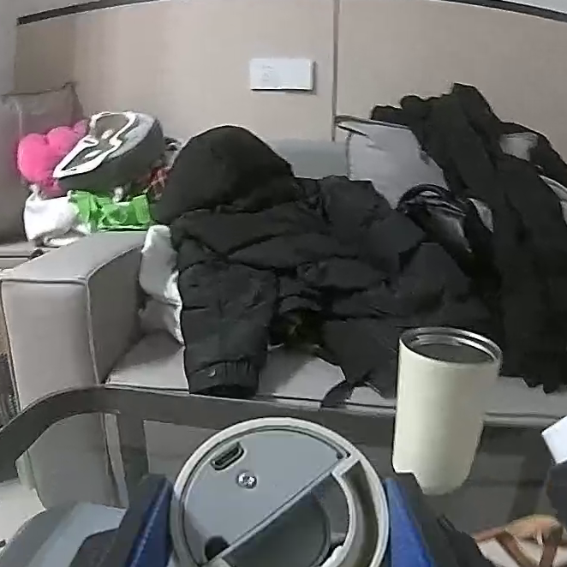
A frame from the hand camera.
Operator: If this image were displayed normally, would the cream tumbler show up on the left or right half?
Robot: Right.
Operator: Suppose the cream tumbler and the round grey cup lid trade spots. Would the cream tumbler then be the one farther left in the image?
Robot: Yes.
